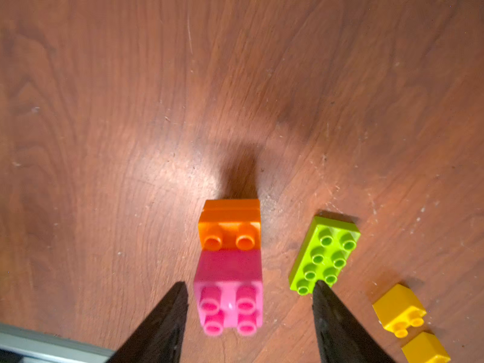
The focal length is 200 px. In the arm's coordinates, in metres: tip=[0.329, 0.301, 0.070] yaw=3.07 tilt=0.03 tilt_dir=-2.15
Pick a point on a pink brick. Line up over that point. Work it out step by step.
Pink brick: pixel (228, 292)
Spot straight below the gripper: (253, 294)
Offset right in the image ≈ -0.011 m
Offset up in the image ≈ 0.002 m
Image right, in the arm's axes = (cos(yaw), sin(yaw)) = (cos(3.07), sin(3.07)) = (-0.997, 0.072)
Image up, in the arm's axes = (-sin(yaw), cos(yaw)) = (-0.072, -0.997)
Move = offset right × image right + offset up × image up = -0.011 × (-0.997, 0.072) + 0.002 × (-0.072, -0.997) = (0.011, -0.003) m
New position = tip + move = (0.329, 0.301) + (0.011, -0.003) = (0.340, 0.298) m
Length of the move = √(0.011² + (-0.003)²) = 0.011 m
Lined up to begin with (within 0.02 m)? 0.011 < 0.02, so yes
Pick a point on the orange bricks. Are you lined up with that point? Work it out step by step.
Orange bricks: pixel (229, 224)
Spot straight below the gripper: (253, 294)
Offset right in the image ≈ -0.012 m
Offset up in the image ≈ 0.023 m
Image right, in the arm's axes = (cos(yaw), sin(yaw)) = (cos(3.07), sin(3.07)) = (-0.997, 0.072)
Image up, in the arm's axes = (-sin(yaw), cos(yaw)) = (-0.072, -0.997)
Move = offset right × image right + offset up × image up = -0.012 × (-0.997, 0.072) + 0.023 × (-0.072, -0.997) = (0.010, -0.024) m
New position = tip + move = (0.329, 0.301) + (0.010, -0.024) = (0.339, 0.277) m
Length of the move = √(0.010² + (-0.024)²) = 0.026 m
Lined up (within 0.02 m)? 0.026 ≥ 0.02, so no
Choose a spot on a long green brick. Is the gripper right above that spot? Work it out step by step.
Long green brick: pixel (325, 254)
Spot straight below the gripper: (253, 294)
Offset right in the image ≈ 0.053 m
Offset up in the image ≈ -0.022 m (measured in the arm's xy plane; from this camera angle, the point appears above the landing spot)
Image right, in the arm's axes = (cos(yaw), sin(yaw)) = (cos(3.07), sin(3.07)) = (-0.997, 0.072)
Image up, in the arm's axes = (-sin(yaw), cos(yaw)) = (-0.072, -0.997)
Move = offset right × image right + offset up × image up = 0.053 × (-0.997, 0.072) + (-0.022) × (-0.072, -0.997) = (-0.051, 0.026) m
New position = tip + move = (0.329, 0.301) + (-0.051, 0.026) = (0.278, 0.327) m
Length of the move = √((-0.051)² + 0.026²) = 0.057 m
Lined up (within 0.02 m)? 0.057 ≥ 0.02, so no
